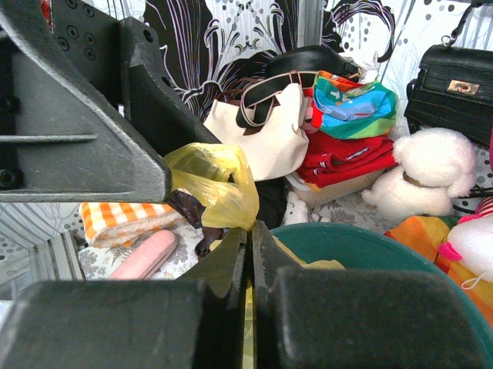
Which way across the photo must the trash bag seen at [212, 171] be dragged so that it reaches the teal bin seen at [358, 247]? Pick right or left.
[a] right
[b] left
[a] right
To place the teal bin seen at [358, 247] at the trash bag seen at [212, 171], would a person move it down or up in the picture?
[a] up
[b] down
[a] up
Would carrying the trash bag seen at [212, 171] to the teal bin seen at [358, 247] move it farther from the camera or closer to the camera?
[a] farther
[b] closer
[a] farther
